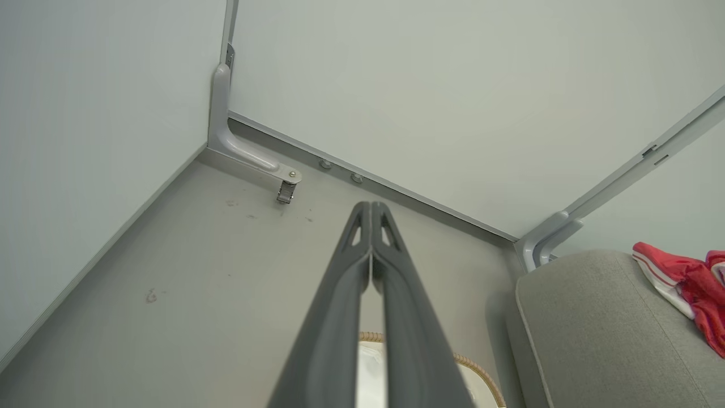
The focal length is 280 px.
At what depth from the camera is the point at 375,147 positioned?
2.306 feet

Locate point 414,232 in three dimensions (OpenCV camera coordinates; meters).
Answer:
(0.153, 0.108, 0.800)

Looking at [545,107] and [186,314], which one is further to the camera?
[545,107]

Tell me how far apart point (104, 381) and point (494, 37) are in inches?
32.47

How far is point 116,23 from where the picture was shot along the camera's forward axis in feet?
0.794

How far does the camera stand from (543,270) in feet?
1.988

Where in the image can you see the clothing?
[689, 285]

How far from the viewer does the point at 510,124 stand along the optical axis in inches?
24.76

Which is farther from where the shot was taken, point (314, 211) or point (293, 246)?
point (314, 211)

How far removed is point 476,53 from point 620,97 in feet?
1.097

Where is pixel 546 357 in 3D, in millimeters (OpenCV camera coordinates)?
(354, 311, 512)

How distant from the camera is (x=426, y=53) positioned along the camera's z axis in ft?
1.798

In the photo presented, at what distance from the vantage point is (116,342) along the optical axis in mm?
371

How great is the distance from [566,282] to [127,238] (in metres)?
0.825

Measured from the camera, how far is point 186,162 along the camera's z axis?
1.700 ft

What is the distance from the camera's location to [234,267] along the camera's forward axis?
0.516 m

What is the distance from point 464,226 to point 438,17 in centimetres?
64.3

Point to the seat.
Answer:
(595, 334)

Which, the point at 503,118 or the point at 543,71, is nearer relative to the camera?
the point at 543,71
